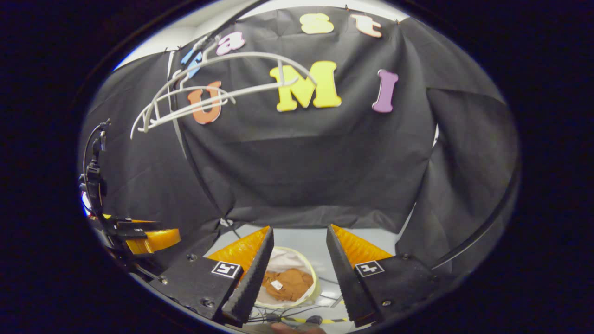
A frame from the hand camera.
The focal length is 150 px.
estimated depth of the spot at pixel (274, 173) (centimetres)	88
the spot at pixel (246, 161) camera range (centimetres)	84
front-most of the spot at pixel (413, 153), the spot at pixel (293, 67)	spot at pixel (293, 67)
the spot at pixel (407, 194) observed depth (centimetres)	87
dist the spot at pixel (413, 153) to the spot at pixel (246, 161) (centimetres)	105
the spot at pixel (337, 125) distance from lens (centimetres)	71
